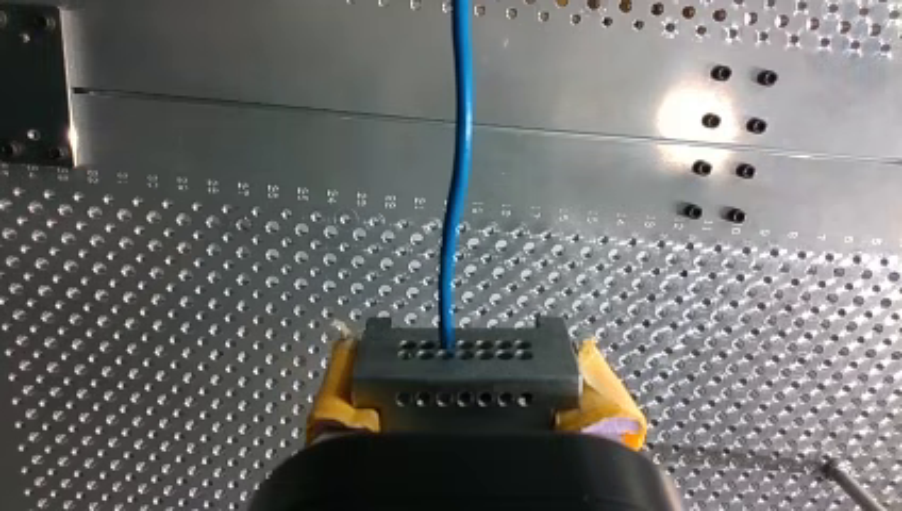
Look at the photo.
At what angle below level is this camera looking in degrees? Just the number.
74
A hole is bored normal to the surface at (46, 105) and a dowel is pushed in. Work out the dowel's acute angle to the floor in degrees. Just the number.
89
